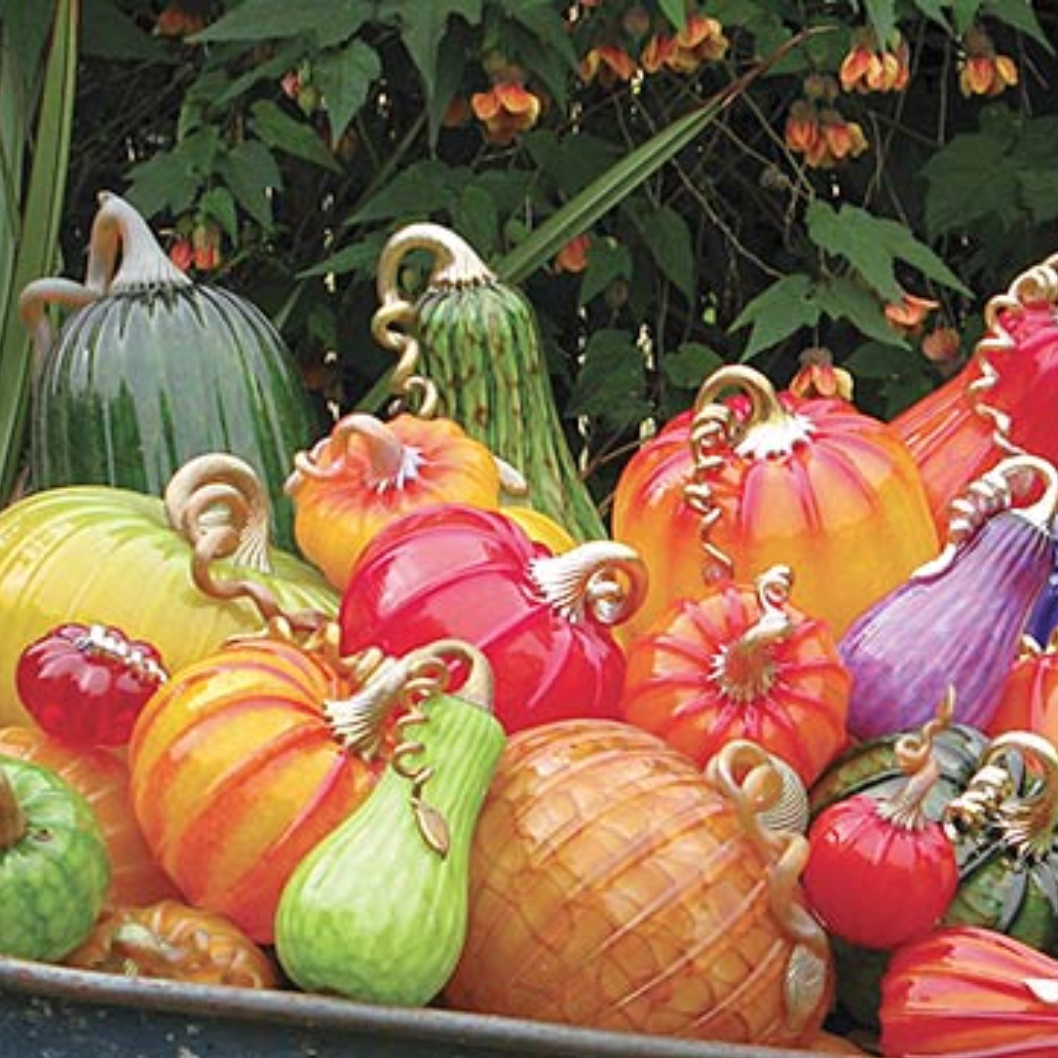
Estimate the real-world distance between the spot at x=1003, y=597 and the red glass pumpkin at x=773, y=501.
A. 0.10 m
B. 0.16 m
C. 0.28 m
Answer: B
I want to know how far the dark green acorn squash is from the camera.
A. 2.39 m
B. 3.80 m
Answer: A
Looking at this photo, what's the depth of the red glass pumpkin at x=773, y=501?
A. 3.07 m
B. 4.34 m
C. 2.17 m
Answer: C
